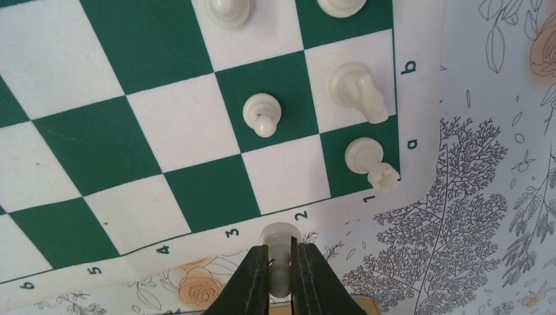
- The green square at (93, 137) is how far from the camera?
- Estimated at 11.7 cm.
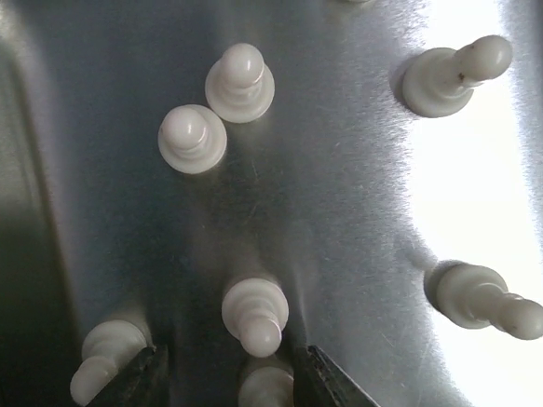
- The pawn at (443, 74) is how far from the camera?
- Estimated at 8.8 cm.
